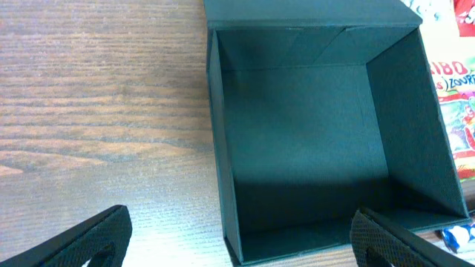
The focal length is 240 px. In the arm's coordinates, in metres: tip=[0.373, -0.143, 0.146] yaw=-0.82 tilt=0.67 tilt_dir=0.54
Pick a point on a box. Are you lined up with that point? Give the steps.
Box: pixel (332, 147)
Where the gripper would land if it went straight down: (212, 196)
Offset right in the image ≈ 0.133 m
Offset up in the image ≈ 0.055 m
Image right, in the arm's axes = (cos(yaw), sin(yaw)) = (cos(-0.82), sin(-0.82)) = (0.682, -0.731)
Image up, in the arm's axes = (-sin(yaw), cos(yaw)) = (0.731, 0.682)
Move = offset right × image right + offset up × image up = 0.133 × (0.682, -0.731) + 0.055 × (0.731, 0.682) = (0.131, -0.060) m
Goal = tip + move = (0.373, -0.143) + (0.131, -0.060) = (0.504, -0.203) m
Length of the move = √(0.131² + (-0.060)²) = 0.144 m
Lined up (within 0.02 m)? 0.144 ≥ 0.02, so no
